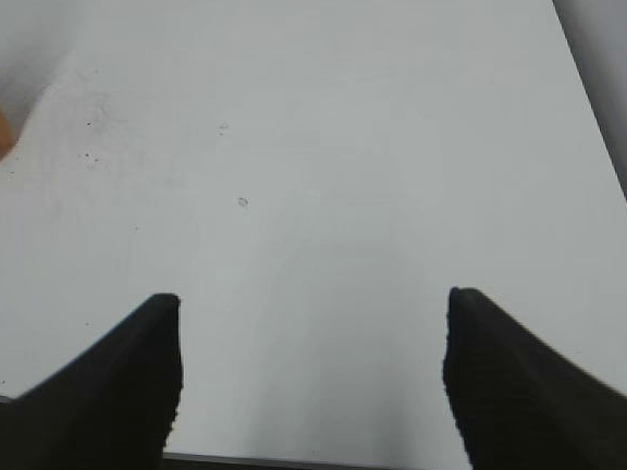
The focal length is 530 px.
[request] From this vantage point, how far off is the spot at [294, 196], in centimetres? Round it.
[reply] 42 centimetres.
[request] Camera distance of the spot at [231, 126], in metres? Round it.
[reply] 0.46 metres.
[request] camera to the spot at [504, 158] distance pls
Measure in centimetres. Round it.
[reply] 45 centimetres.
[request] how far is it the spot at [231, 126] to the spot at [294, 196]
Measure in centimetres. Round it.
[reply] 9 centimetres.
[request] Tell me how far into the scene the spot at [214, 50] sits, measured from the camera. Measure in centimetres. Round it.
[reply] 51 centimetres.
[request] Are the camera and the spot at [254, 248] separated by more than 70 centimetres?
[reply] No.
